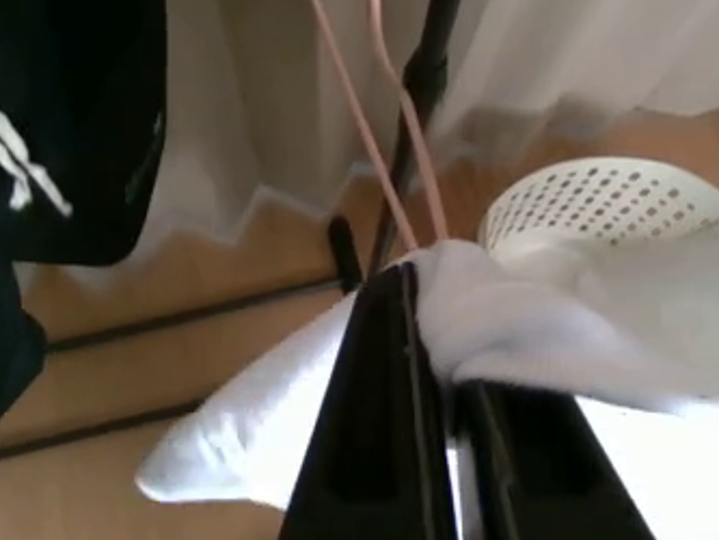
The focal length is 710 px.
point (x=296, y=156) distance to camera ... 47.8 inches.
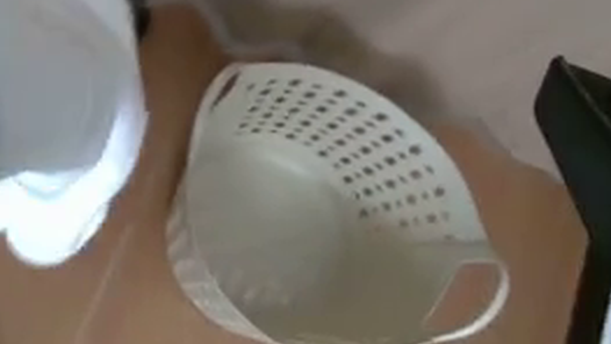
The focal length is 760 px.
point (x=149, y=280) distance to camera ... 49.2 inches.
